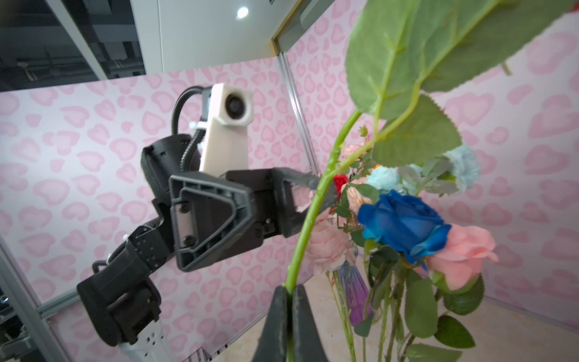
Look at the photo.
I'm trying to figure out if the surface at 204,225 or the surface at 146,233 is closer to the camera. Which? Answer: The surface at 204,225
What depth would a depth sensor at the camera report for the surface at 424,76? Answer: 6.9 cm
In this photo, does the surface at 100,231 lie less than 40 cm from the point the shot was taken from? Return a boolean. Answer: False
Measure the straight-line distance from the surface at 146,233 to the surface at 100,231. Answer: 55.7 cm
